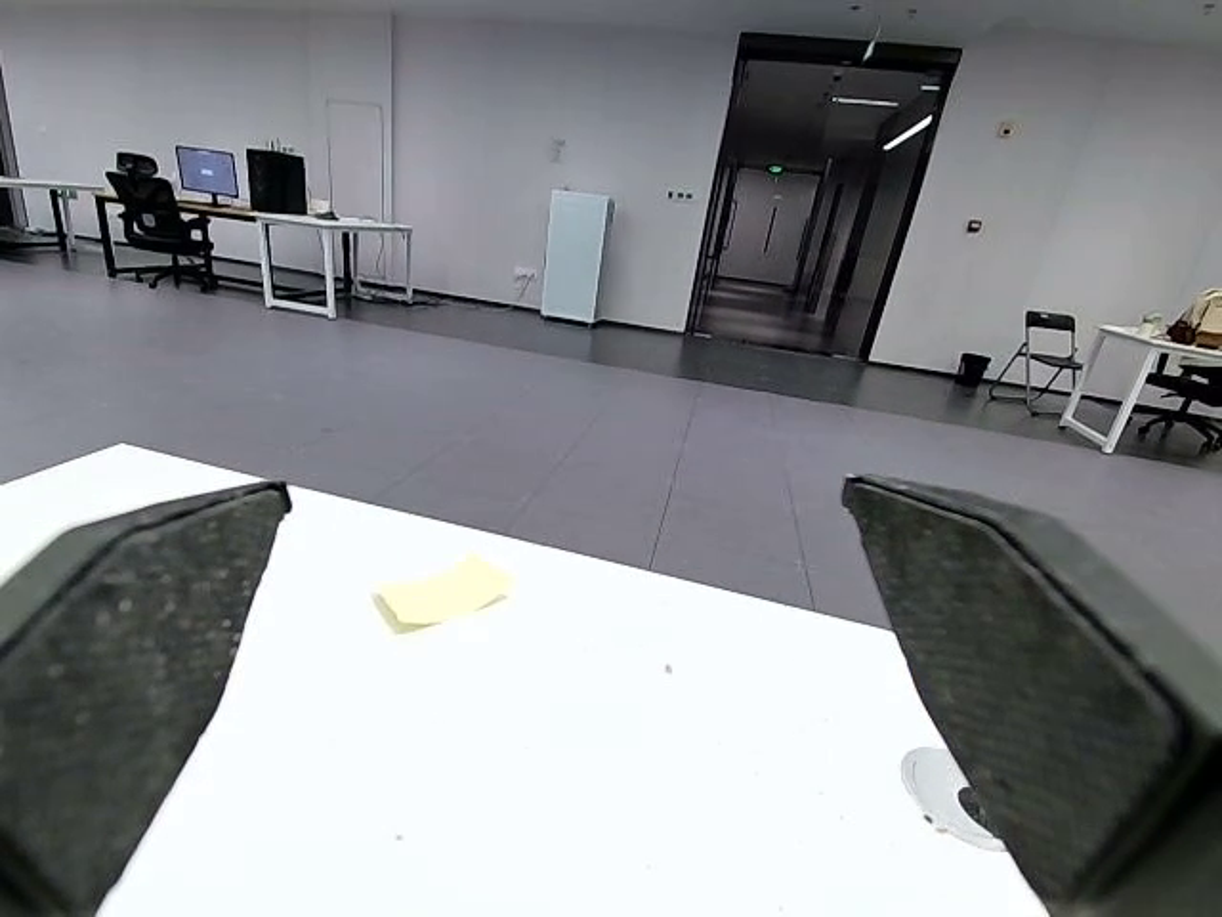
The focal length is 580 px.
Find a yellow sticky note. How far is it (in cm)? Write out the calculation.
Position in the image: (472, 583)
Edge pixels: (383, 614), (502, 573)
Span in pixels = √((502 − 383)² + (614 − 573)²) = 126 px
True span ≈ 9.0 cm
Distance = focal length × true span ÷ span in pixels = 580 × 9.0 ÷ 126 = 41.4 cm
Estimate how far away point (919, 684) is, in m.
0.085
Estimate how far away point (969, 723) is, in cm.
7.4
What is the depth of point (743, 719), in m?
0.342
